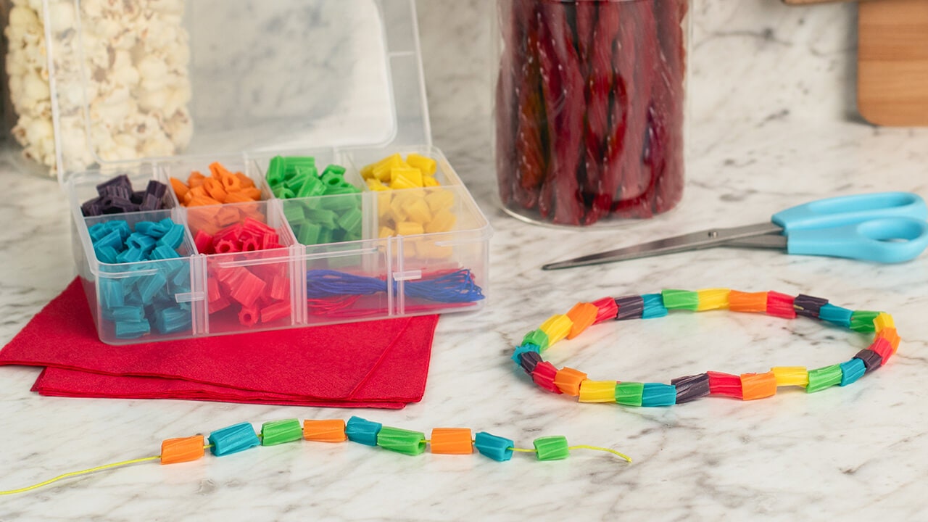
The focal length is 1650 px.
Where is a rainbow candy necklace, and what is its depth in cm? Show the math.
Location: (710, 378)
Edges: (512, 356), (897, 339)
Size in the image = √((897 − 512)² + (356 − 339)²) = 385 px
Actual size ≈ 15.7 cm
Depth = focal length × actual size ÷ size in the image = 1650 × 15.7 ÷ 385 = 67.3 cm
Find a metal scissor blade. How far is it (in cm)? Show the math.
Location: (669, 245)
Edges: (541, 267), (781, 227)
Size in the image = √((781 − 541)² + (267 − 227)²) = 243 px
Actual size ≈ 11.4 cm
Depth = focal length × actual size ÷ size in the image = 1650 × 11.4 ÷ 243 = 77.4 cm
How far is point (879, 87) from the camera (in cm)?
93.3
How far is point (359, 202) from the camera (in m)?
0.748
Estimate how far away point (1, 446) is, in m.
0.622
